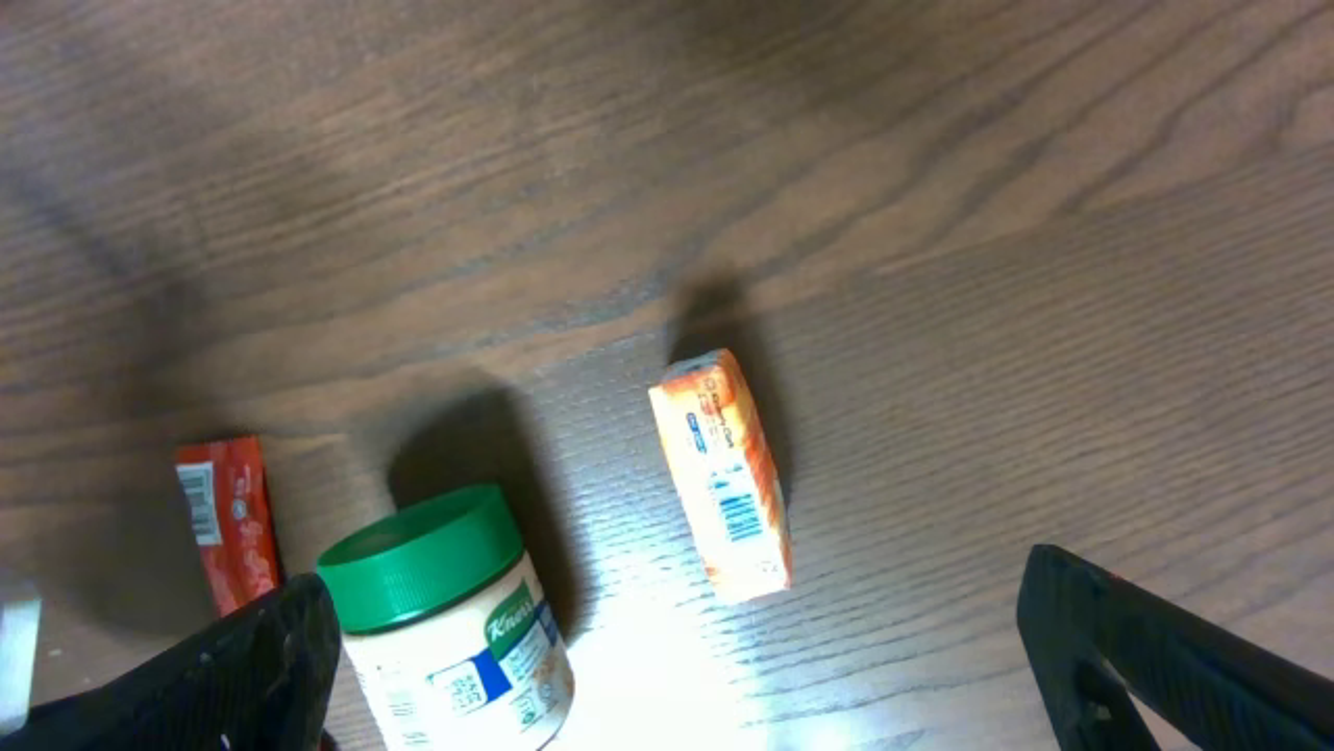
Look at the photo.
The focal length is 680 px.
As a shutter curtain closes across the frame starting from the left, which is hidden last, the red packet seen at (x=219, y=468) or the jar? The jar.
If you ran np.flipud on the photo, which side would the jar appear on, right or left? Left.
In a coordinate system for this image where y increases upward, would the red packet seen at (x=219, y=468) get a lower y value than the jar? No.
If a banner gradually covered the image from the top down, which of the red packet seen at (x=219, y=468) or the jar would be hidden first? The red packet.
